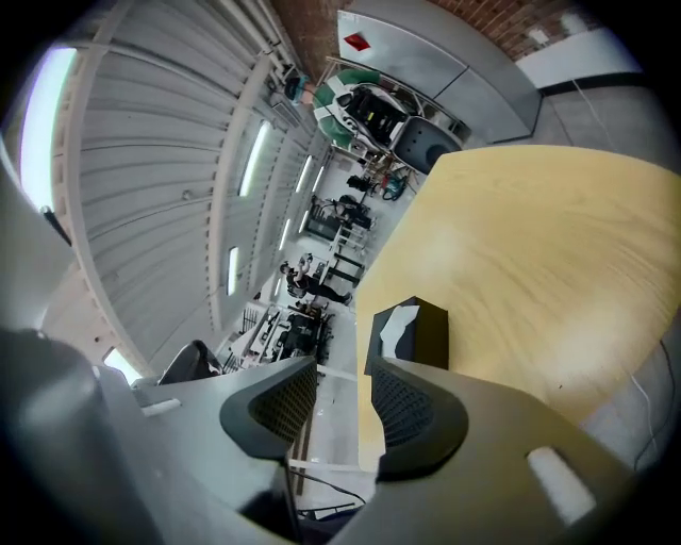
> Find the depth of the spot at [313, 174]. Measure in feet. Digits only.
14.6
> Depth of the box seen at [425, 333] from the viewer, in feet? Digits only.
0.6
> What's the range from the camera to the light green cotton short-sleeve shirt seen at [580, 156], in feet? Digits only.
Not in this picture
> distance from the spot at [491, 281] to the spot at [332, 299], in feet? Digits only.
10.9
